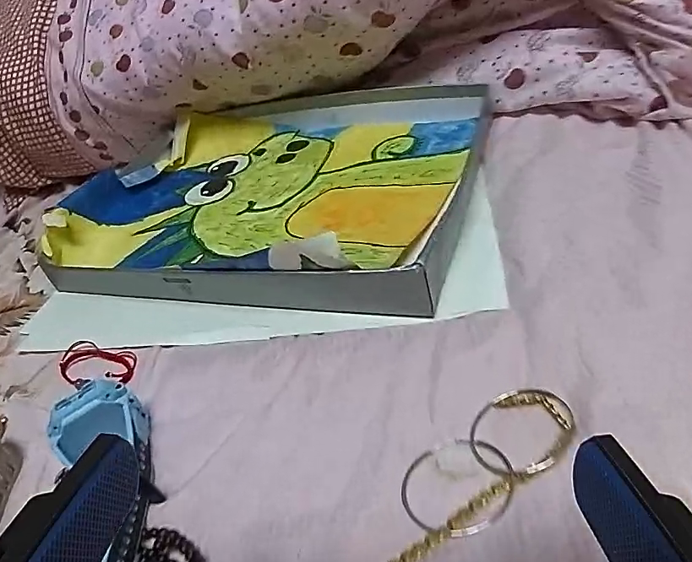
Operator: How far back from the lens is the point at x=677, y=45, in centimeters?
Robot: Roughly 30.3 centimeters
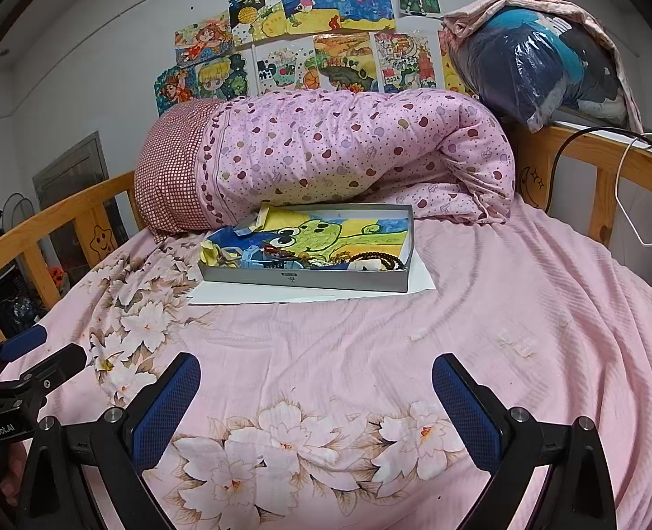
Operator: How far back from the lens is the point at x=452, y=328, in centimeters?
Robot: Roughly 27.7 centimeters
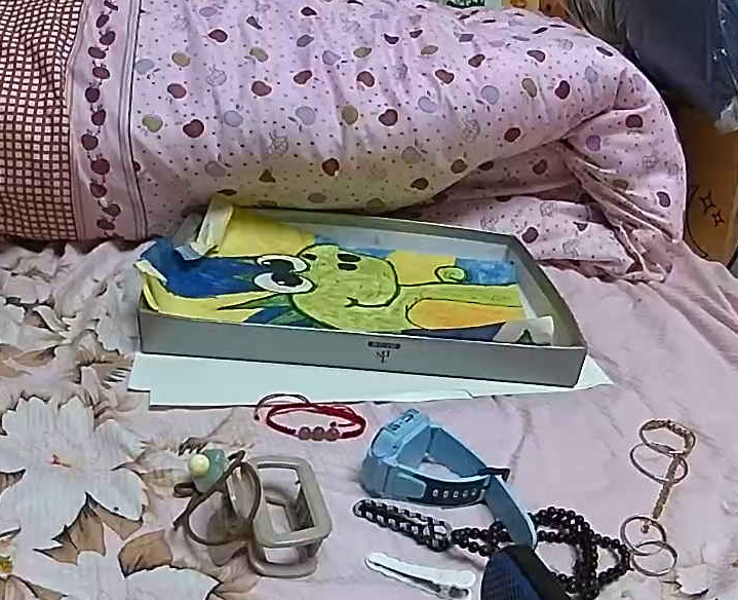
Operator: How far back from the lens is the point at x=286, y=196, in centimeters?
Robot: Roughly 63.9 centimeters
